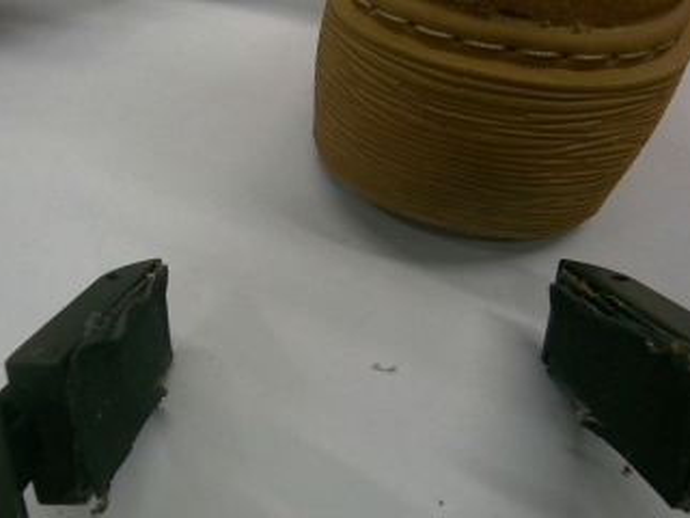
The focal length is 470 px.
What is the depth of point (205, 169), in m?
0.139
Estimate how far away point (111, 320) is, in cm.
6.8
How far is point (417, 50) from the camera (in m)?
0.090
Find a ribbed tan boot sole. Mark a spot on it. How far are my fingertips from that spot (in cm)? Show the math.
Where the fingertips would meet: pixel (353, 285), depth ≈ 11.2 cm
Ribbed tan boot sole: pixel (486, 119), depth ≈ 9.0 cm
Ahead = object depth − fingertip depth = 9.0 − 11.2 = -2.2 cm
Right of the fingertips ≈ 2.4 cm
Down from the fingertips ≈ -3.3 cm
Distance = √(ahead² + right² + down²) = √((-2.2)² + 2.4² + (-3.3)²) = 4.6 cm
